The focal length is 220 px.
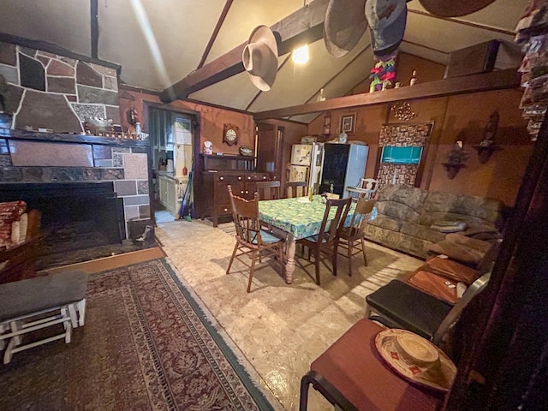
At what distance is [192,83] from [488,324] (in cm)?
330

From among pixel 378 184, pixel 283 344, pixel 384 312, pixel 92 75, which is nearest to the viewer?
pixel 384 312

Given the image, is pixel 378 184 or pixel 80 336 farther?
pixel 378 184

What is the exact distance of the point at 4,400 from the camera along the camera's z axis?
3.68 feet

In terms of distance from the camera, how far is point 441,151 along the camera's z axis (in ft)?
12.7

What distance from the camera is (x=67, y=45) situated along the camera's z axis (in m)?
2.58

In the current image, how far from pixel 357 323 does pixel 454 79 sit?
2.64 meters

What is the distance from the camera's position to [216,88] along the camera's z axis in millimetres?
3895

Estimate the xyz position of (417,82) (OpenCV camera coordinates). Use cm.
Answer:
(262, -224, 396)

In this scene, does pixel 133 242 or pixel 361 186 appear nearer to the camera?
pixel 133 242

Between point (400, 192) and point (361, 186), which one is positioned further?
point (361, 186)

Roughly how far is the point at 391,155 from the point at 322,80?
212 cm

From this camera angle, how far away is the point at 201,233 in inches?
144

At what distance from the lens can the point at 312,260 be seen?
290 cm

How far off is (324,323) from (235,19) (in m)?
3.42

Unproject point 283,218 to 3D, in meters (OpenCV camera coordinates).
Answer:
(0.10, 0.13, 2.13)

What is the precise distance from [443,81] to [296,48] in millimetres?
1693

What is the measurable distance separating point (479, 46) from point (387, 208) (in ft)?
7.64

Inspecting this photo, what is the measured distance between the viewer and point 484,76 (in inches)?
80.7

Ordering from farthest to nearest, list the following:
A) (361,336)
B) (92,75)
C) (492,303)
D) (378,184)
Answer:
1. (378,184)
2. (92,75)
3. (361,336)
4. (492,303)

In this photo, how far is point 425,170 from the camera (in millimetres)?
4070

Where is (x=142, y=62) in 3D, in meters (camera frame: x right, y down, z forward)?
(-1.84, -2.00, 3.03)

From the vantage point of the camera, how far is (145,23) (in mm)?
2477
